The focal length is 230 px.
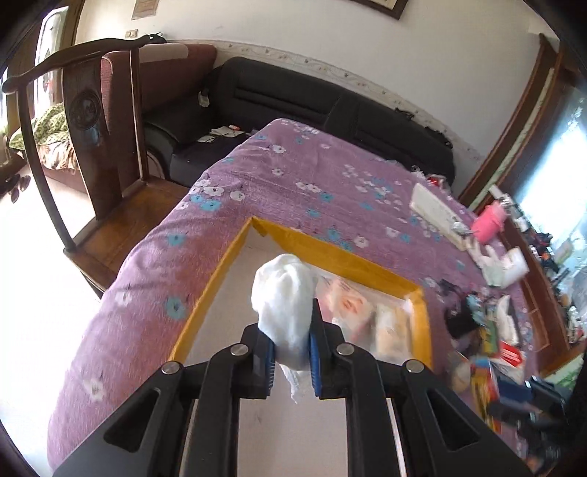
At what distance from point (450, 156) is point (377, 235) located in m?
1.558

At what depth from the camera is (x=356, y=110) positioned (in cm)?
123.2

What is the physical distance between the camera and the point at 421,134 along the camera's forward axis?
1.259 m

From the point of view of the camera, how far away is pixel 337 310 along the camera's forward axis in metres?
0.211

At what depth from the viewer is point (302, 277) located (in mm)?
102

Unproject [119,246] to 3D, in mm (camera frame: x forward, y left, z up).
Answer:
(478, 465, 1)

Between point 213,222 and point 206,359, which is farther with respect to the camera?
point 213,222

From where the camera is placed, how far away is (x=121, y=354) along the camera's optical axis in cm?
13.3

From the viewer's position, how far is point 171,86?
0.921m

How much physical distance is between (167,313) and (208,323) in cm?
3.9

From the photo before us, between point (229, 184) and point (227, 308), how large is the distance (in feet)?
0.619

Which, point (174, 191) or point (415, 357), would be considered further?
point (174, 191)

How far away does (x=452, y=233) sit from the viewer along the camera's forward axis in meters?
0.490

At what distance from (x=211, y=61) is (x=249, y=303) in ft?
5.747

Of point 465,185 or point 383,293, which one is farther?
point 465,185

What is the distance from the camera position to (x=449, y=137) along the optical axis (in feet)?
4.439

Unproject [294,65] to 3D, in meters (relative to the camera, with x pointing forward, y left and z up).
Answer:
(1.228, -0.020, 1.296)

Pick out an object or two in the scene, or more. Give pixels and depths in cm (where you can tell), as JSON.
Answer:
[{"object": "white crumpled cloth", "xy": [284, 304], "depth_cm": 9.6}, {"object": "wooden chair", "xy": [95, 146]}, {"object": "yellow-rimmed tray", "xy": [212, 289], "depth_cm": 18.8}]
